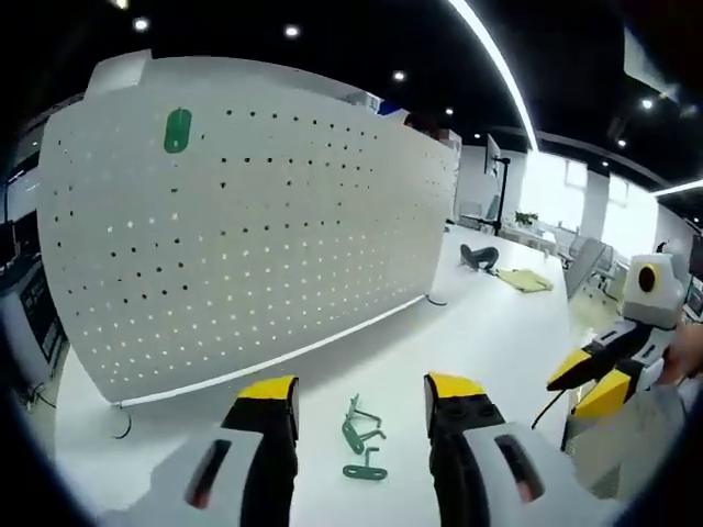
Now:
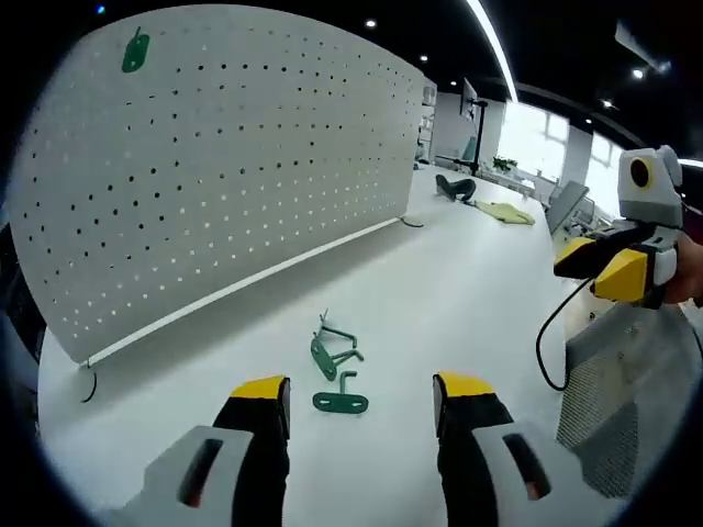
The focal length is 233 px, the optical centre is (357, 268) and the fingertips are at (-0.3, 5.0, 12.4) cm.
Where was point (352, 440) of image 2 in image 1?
[372, 504]
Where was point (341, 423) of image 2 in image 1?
[364, 489]
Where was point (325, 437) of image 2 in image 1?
[350, 500]
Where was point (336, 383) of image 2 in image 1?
[362, 456]
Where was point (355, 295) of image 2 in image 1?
[381, 380]
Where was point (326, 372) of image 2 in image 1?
[355, 448]
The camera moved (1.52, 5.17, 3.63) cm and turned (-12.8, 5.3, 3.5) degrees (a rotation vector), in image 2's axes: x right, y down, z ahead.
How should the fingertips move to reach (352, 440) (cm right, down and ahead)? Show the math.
Same point in image 1: (372, 504)
Lens distortion: too large to triangulate
Estimated depth ~ 14.7 cm
Right of the camera ~ -0.5 cm
Down from the camera ~ 13.6 cm
Offset = (right, down, depth) - fingertips = (-0.5, 13.6, 14.7) - (-0.3, 5.0, 12.4) = (-0.2, 8.6, 2.3) cm
Between the fingers? no
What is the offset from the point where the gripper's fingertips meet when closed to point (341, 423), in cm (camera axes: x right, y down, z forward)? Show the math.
Same point in image 1: (364, 489)
Lens distortion: too large to triangulate
Estimated depth ~ 16.0 cm
Right of the camera ~ -1.4 cm
Down from the camera ~ 12.6 cm
Offset = (right, down, depth) - fingertips = (-1.4, 12.6, 16.0) - (-0.3, 5.0, 12.4) = (-1.1, 7.6, 3.6) cm
Between the fingers? no
